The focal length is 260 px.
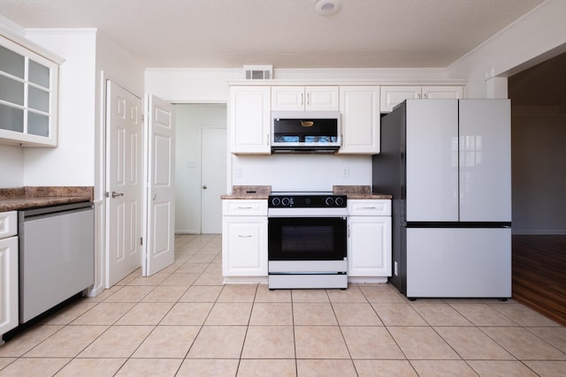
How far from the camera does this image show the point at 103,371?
4.78ft

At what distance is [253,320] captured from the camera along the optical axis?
201 centimetres

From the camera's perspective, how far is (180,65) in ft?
10.7

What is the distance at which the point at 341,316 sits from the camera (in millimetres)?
2059

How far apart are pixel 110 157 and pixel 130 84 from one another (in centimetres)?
100

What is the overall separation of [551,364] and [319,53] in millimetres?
3084

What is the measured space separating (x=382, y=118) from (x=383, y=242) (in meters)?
1.32

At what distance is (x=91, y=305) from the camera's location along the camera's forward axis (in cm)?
223

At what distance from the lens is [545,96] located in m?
4.66

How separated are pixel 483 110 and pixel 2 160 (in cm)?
413

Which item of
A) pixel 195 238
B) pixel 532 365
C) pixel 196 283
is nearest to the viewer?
pixel 532 365

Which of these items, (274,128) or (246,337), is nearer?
(246,337)

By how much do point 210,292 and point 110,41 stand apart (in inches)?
106

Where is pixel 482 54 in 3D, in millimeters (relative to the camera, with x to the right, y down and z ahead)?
(2090, -1409, 2773)

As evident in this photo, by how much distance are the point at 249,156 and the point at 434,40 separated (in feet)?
7.56

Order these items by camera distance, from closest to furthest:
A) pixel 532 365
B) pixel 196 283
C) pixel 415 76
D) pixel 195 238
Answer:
1. pixel 532 365
2. pixel 196 283
3. pixel 415 76
4. pixel 195 238

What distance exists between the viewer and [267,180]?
129 inches

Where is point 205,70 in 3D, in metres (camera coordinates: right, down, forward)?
(-0.97, -1.49, 3.32)

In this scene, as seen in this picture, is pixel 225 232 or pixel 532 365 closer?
pixel 532 365

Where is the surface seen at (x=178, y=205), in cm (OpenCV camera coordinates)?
(-200, 32, 504)

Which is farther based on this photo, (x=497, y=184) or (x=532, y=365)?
(x=497, y=184)

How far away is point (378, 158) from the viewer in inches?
119

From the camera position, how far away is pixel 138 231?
3.09m
